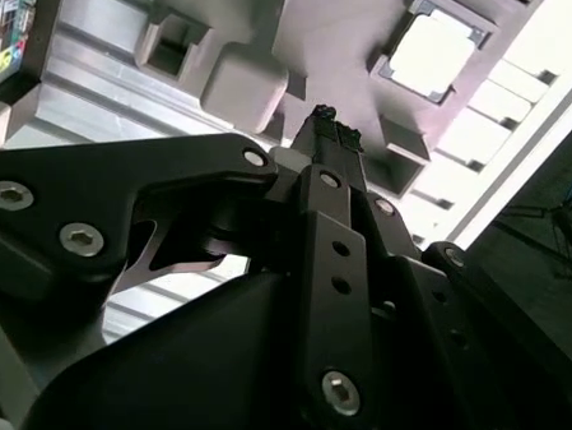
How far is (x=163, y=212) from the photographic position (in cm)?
9.7

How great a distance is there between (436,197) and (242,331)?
0.349m

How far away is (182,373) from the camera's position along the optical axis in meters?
0.065

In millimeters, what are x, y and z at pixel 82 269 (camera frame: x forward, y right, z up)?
(69, -28, -7)

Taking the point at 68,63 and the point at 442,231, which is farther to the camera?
the point at 442,231

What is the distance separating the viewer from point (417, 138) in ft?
1.151

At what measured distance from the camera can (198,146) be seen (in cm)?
10.8

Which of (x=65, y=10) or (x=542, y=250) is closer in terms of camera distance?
(x=65, y=10)

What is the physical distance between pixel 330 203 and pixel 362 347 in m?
0.042

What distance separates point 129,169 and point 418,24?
0.847ft

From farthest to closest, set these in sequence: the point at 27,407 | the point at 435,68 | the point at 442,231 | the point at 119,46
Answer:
the point at 442,231 → the point at 119,46 → the point at 435,68 → the point at 27,407

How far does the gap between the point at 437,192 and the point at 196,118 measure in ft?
0.636

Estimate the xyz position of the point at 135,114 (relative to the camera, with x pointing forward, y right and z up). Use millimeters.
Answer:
(367, -110, 74)

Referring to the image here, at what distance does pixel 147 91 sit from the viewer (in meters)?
0.356

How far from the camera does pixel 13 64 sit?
0.316m

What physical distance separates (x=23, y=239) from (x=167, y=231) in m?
0.036

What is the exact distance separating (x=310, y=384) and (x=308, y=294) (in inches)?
0.67

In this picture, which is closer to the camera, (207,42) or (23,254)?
(23,254)

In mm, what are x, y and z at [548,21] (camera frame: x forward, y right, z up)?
(314, 169, 125)

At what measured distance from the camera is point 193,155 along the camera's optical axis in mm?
104

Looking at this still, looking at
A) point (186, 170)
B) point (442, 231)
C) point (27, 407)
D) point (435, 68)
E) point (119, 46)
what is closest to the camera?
point (27, 407)

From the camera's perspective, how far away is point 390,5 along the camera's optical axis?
1.009 feet

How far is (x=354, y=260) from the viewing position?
0.303 ft
